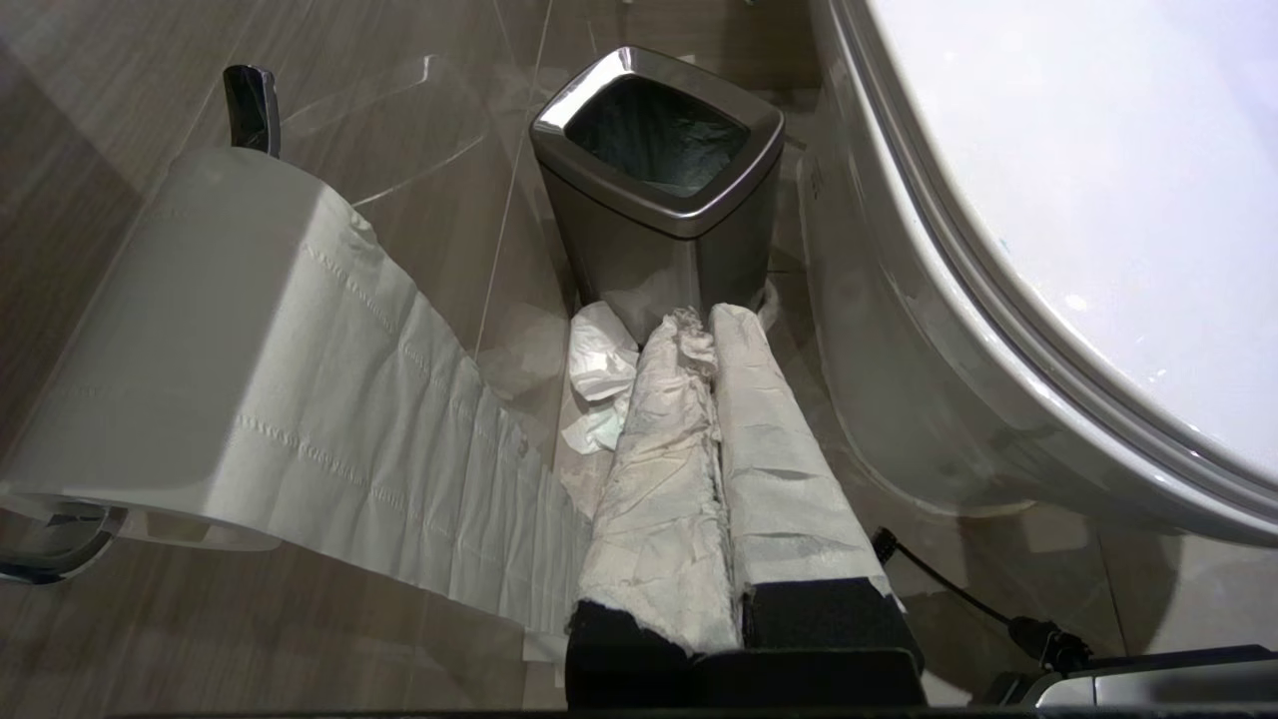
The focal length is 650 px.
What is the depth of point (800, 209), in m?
0.944
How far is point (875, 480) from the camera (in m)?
0.729
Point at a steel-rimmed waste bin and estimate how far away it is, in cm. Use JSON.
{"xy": [658, 201], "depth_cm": 58.7}
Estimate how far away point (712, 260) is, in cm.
64.4
